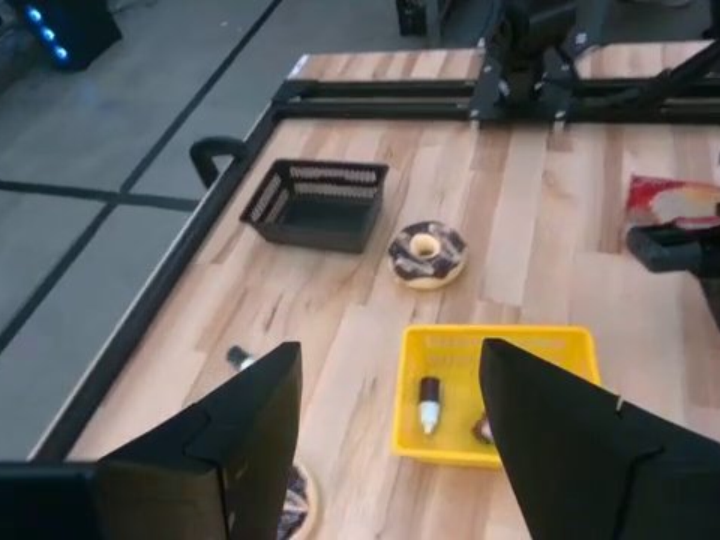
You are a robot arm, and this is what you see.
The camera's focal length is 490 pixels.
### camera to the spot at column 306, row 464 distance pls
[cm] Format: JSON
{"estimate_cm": 42.9}

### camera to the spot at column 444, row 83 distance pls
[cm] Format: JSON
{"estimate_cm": 72.9}

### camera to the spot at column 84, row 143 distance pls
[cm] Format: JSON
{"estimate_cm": 272.4}

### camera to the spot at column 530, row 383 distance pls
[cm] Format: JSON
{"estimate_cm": 8.3}

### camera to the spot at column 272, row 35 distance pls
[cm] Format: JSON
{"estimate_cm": 310.9}

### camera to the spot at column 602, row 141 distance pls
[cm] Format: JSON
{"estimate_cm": 60.8}

